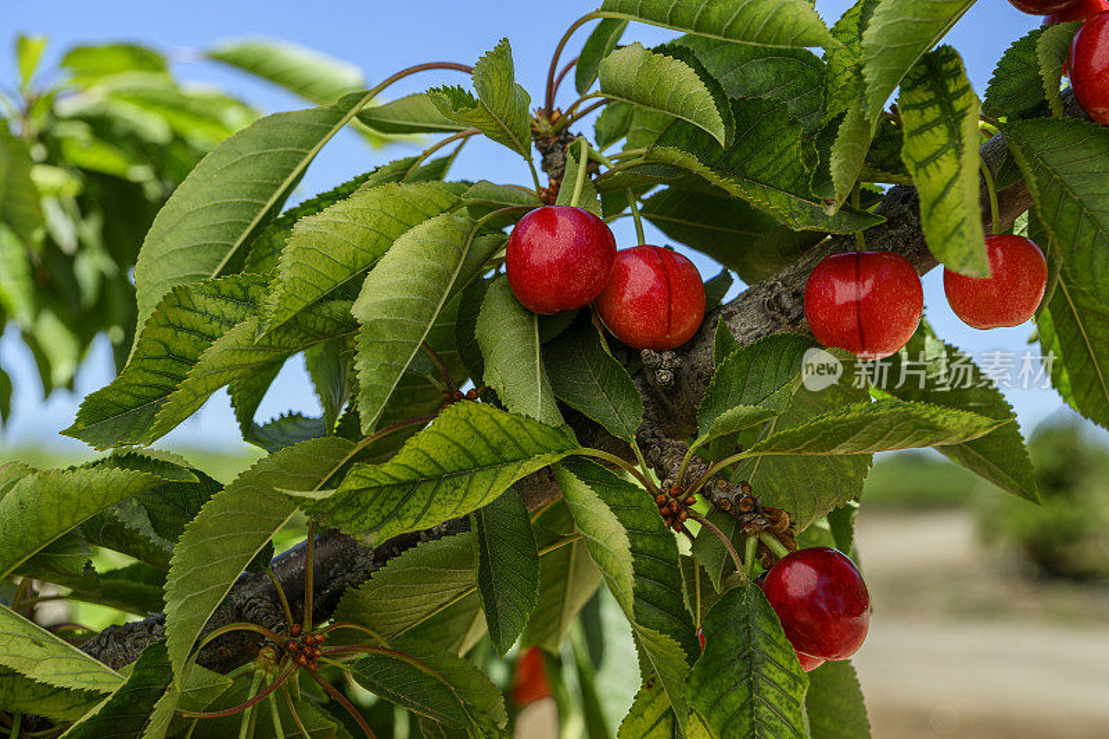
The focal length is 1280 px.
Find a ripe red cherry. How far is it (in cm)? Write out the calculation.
Pixel: (864, 302)
Edge pixels: (806, 300), (923, 304)
Span in pixels = √((923 − 806)² + (304 − 300)²) = 117 px
Actual span ≈ 2.5 cm
Depth = focal length × actual span / span in pixels = 1280 × 2.5 / 117 = 27.4 cm
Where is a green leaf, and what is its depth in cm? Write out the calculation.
Pixel: (440, 472)
Edge pixels: (315, 516), (559, 430)
Span in pixels = √((559 − 315)² + (516 − 430)²) = 259 px
Actual span ≈ 4.8 cm
Depth = focal length × actual span / span in pixels = 1280 × 4.8 / 259 = 23.7 cm
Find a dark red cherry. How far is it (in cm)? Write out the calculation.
Pixel: (819, 602)
Edge pixels: (790, 552), (850, 655)
Span in pixels = √((850 − 790)² + (655 − 552)²) = 119 px
Actual span ≈ 2.3 cm
Depth = focal length × actual span / span in pixels = 1280 × 2.3 / 119 = 24.7 cm
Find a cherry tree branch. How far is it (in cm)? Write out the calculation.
Pixel: (657, 431)
Edge pixels: (117, 667), (1080, 112)
Span in pixels = √((1080 − 117)² + (667 − 112)²) = 1111 px
Actual span ≈ 25.8 cm
Depth = focal length × actual span / span in pixels = 1280 × 25.8 / 1111 = 29.7 cm
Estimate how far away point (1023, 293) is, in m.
0.270
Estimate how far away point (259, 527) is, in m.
0.262
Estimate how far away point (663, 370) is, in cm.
29.3
